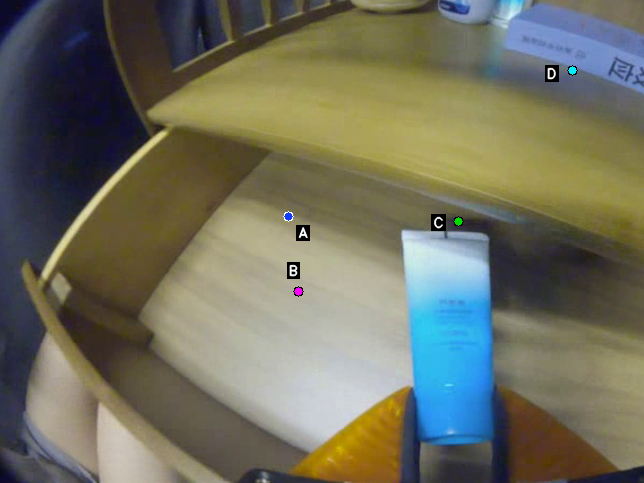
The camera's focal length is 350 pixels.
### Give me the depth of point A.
The camera is 28.4 cm from point A.

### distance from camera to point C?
Its depth is about 24.0 cm.

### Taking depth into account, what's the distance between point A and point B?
The distance is about 7.5 cm.

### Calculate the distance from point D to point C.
Just about 16.1 cm.

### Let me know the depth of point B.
That's 24.3 cm.

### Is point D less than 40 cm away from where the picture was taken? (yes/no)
yes

